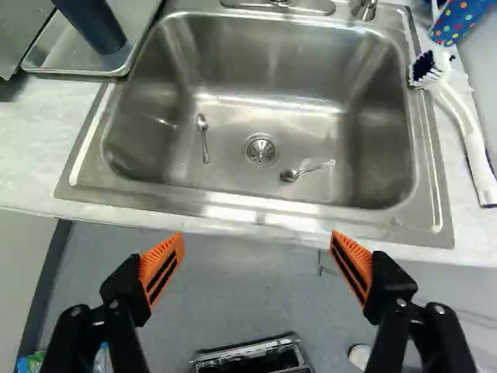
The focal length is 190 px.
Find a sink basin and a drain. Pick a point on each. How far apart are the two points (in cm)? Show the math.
Sink basin: at (292, 91), depth ~ 55.8 cm
Drain: at (259, 153), depth ~ 55.2 cm
Difference in the image plane ~ 21.4 cm
Depth difference = 55.8 - 55.2 = 0.6 cm
Total distance = sqrt(difference in the image plane**2 + depth difference**2) = sqrt(21.4**2 + 0.6**2) = 21.4 cm
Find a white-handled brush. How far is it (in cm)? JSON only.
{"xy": [430, 69], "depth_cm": 30.0}
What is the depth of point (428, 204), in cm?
28.6
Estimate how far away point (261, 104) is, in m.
0.581
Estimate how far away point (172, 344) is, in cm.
98.7
